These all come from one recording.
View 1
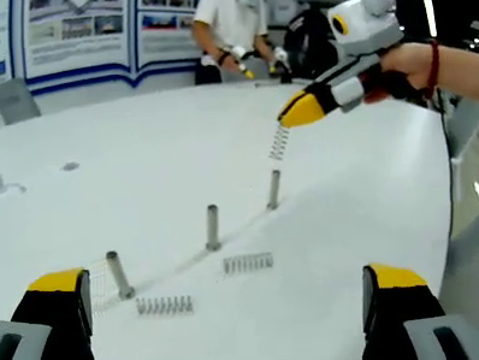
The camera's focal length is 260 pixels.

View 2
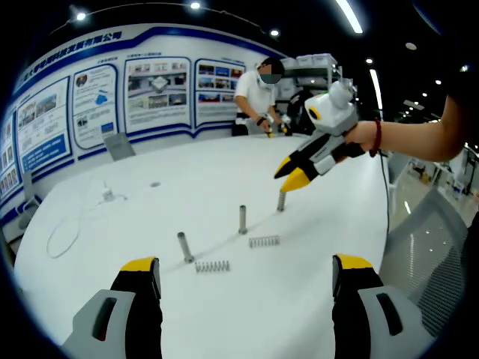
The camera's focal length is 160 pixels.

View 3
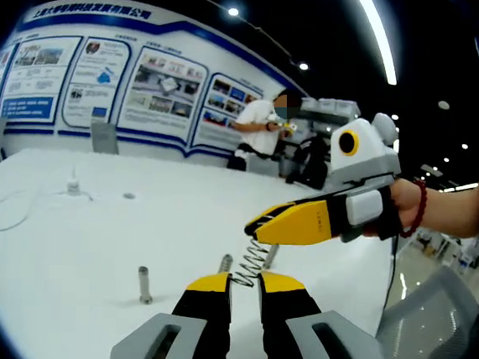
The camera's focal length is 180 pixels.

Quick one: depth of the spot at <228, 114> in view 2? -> I'd estimate 254.2 centimetres.
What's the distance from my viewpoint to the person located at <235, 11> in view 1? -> 124.4 centimetres from the camera.
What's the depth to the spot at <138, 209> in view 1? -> Around 34.7 centimetres.
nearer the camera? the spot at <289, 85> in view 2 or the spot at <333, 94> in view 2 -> the spot at <333, 94> in view 2
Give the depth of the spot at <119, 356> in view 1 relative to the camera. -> Approximately 16.1 centimetres.
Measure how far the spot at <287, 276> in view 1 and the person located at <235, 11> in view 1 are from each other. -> approx 145.8 centimetres
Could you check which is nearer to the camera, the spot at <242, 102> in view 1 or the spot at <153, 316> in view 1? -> That's the spot at <153, 316> in view 1.
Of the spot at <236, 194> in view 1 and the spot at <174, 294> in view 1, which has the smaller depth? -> The spot at <174, 294> in view 1, I think.
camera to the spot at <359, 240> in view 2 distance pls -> The spot at <359, 240> in view 2 sits about 24.0 centimetres away.
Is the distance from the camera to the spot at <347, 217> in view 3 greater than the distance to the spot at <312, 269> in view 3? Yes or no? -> no
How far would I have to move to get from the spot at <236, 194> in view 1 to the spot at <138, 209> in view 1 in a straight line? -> Looks like 15.1 centimetres.
